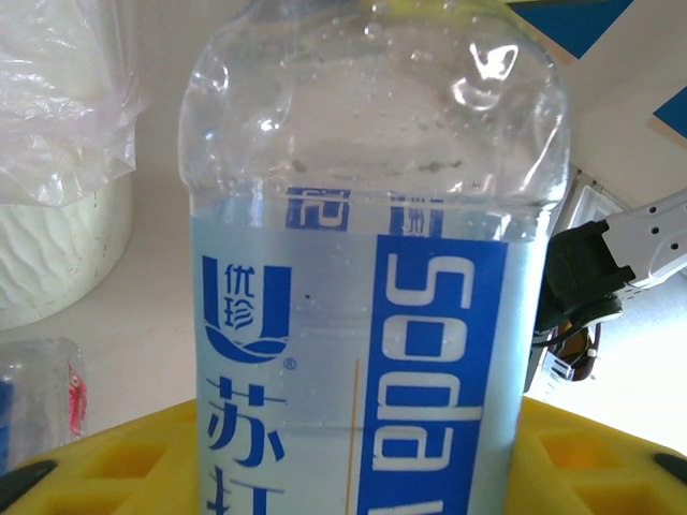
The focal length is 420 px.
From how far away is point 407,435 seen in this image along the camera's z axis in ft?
0.186

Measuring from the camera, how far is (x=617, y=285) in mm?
358

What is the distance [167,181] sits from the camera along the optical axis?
43.3 cm

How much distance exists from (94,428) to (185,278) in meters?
0.140

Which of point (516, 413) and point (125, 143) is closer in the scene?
point (516, 413)

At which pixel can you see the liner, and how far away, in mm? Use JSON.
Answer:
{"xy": [64, 97], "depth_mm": 179}

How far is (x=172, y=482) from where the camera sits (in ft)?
0.198

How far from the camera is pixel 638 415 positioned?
49.1cm

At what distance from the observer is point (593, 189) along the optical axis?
0.659 meters

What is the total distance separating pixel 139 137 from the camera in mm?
447

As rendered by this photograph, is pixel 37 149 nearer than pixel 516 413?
No

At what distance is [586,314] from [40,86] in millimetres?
428

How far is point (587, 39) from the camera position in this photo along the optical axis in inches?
21.75

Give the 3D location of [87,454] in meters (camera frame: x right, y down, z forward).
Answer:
(-0.041, 0.031, 0.066)

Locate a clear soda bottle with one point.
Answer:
(376,269)

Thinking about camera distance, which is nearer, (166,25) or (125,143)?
(125,143)

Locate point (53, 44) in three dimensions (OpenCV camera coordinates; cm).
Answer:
(-11.2, -8.2, 16.1)

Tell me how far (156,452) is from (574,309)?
404 millimetres

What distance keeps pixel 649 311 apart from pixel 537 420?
638mm
